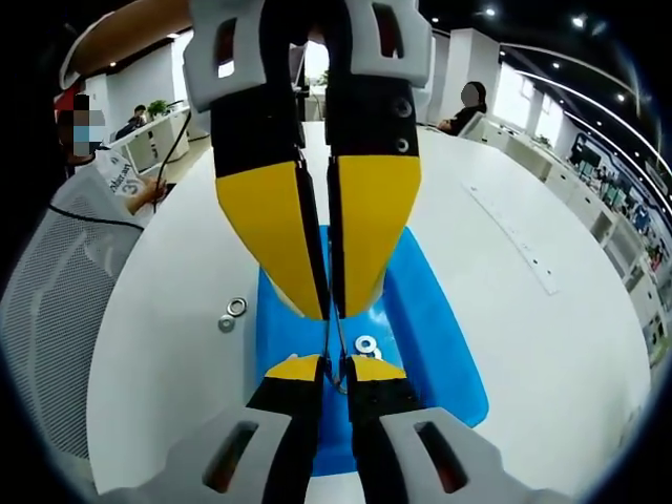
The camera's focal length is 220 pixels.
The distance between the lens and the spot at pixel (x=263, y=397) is 6.4 cm.
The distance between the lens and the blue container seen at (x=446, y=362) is 12.1 cm.
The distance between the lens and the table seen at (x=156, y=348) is 13.7 cm.
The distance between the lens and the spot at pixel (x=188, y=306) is 17.3 cm.
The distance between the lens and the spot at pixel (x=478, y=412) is 8.1 cm.
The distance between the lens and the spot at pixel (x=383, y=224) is 5.4 cm.
